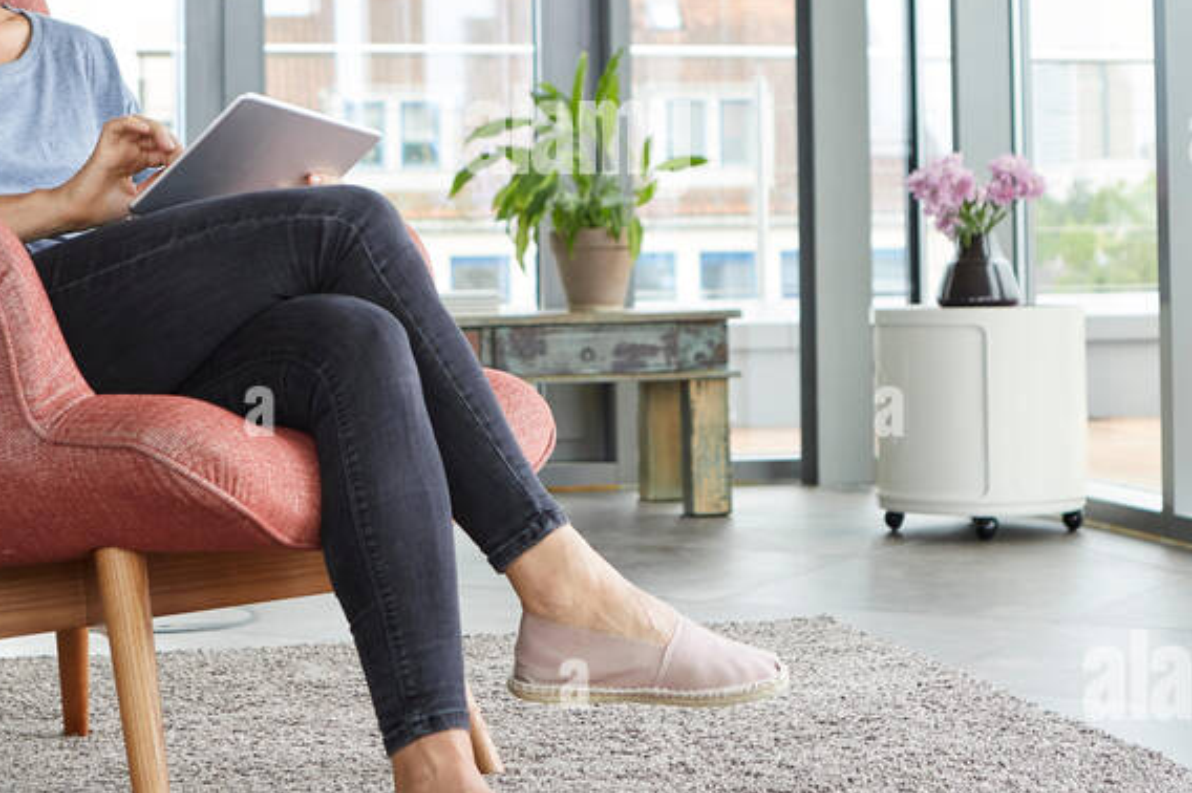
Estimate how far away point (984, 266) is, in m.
3.90
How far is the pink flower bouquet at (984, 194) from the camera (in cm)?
389.6
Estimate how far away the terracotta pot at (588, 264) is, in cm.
432.0
